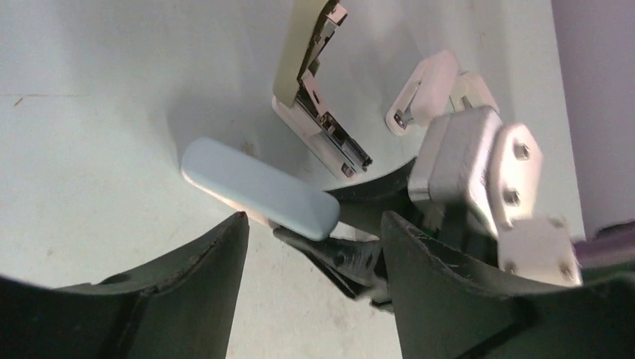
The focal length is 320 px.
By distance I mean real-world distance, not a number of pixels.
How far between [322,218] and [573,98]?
0.668m

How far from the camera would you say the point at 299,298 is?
267mm

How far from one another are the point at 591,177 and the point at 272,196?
68.7cm

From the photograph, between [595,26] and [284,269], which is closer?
[284,269]

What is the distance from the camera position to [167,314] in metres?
0.070

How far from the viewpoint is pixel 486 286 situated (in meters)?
0.067

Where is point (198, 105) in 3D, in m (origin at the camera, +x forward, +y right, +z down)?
(0.234, -0.089, -0.055)

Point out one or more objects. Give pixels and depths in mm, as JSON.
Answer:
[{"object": "open stapler", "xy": [314, 112], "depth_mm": 253}, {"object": "pale blue bar", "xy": [254, 187], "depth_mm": 203}]

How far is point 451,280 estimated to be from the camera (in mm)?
73

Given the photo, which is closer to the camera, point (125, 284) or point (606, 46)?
point (125, 284)

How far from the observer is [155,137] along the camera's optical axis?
0.218 m

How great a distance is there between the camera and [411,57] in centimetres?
36.2

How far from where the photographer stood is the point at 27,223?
180 mm

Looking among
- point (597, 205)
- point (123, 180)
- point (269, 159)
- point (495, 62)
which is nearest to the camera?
point (123, 180)

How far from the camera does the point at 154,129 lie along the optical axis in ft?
0.714

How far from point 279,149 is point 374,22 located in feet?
0.591

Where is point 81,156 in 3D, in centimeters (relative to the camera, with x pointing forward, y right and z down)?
(19.5, -14.6, -1.4)

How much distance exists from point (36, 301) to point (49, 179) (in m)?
0.190
